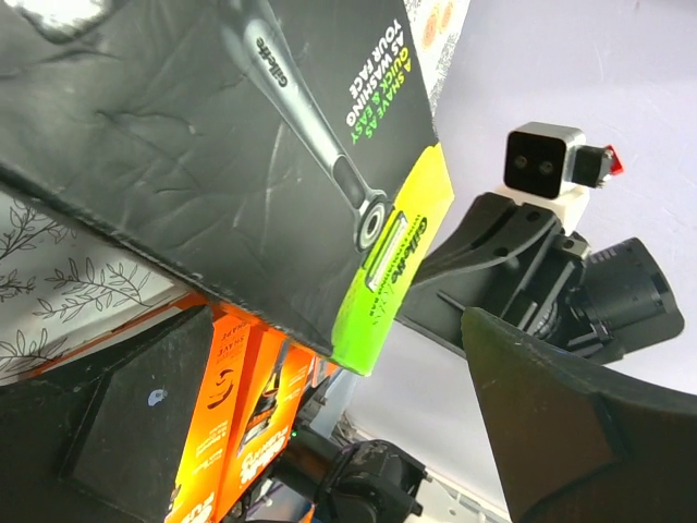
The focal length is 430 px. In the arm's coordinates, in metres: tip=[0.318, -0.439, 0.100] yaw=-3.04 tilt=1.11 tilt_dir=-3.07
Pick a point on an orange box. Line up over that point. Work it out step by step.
Orange box: at (277, 364)
Going straight down, the gripper lands at: (320, 310)
Offset right in the picture ≈ 0.025 m, ignoring height (the point only appears left of the landing spot because of the viewpoint)
Offset up in the picture ≈ -0.142 m
Picture right, in the arm's axes = (cos(yaw), sin(yaw)) = (cos(-3.04), sin(-3.04)) = (-0.995, -0.101)
Picture up, in the arm's axes = (-sin(yaw), cos(yaw)) = (0.101, -0.995)
Move = offset right × picture right + offset up × picture up = 0.025 × (-0.995, -0.101) + (-0.142) × (0.101, -0.995) = (-0.039, 0.139) m
Goal = tip + move = (0.318, -0.439) + (-0.039, 0.139) = (0.279, -0.300) m
Length of the move = √((-0.039)² + 0.139²) = 0.144 m
Lined up before moving (within 0.02 m)? 0.144 ≥ 0.02, so no
